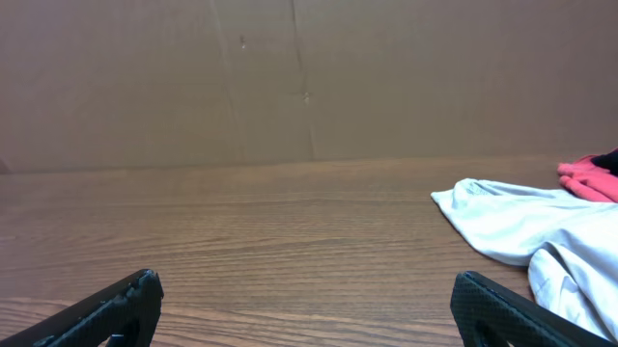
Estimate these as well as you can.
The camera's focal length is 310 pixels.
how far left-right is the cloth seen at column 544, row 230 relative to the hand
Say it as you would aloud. Right by two hundred sixty-two millimetres
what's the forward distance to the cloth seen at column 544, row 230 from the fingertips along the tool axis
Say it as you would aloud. Two hundred sixteen millimetres
